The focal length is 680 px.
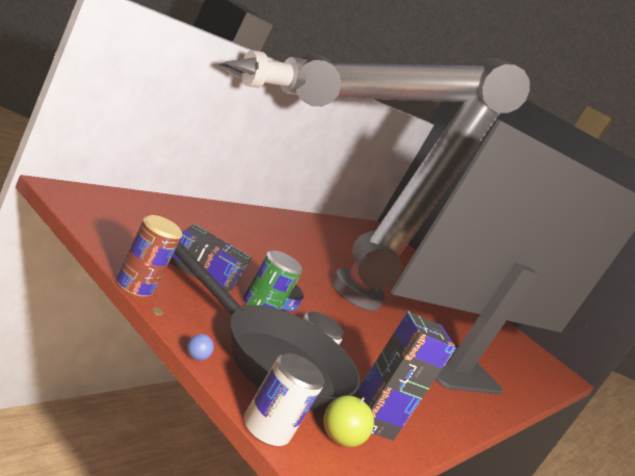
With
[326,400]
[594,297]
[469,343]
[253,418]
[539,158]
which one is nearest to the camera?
[253,418]

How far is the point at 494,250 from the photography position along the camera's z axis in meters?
1.369

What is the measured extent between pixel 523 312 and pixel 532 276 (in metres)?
0.136

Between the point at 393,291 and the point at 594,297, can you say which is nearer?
the point at 393,291

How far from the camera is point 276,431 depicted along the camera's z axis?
931mm

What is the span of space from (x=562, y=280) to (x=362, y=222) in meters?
0.815

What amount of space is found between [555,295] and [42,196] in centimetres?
111.5

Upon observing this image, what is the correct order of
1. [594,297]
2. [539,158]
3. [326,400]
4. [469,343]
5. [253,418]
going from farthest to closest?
[594,297], [469,343], [539,158], [326,400], [253,418]

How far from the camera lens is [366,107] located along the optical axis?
76.21 inches

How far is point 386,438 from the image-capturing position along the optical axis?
111.3 cm

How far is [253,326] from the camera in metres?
1.194

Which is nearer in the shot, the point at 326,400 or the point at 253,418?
the point at 253,418

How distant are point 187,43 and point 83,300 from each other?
2.135ft

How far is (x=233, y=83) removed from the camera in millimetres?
1536

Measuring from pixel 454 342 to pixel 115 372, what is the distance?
902 mm

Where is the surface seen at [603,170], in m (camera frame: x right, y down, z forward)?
(0.809, -0.190, 1.933)

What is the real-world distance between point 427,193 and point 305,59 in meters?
0.396

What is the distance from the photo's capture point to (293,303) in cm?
134.5

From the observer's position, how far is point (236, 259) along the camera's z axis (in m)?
1.284

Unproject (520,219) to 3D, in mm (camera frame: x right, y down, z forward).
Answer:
(402, -36, 1356)

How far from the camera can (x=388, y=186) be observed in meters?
2.277

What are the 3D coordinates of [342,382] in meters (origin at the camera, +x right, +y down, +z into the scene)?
(0.042, 0.246, 1.164)
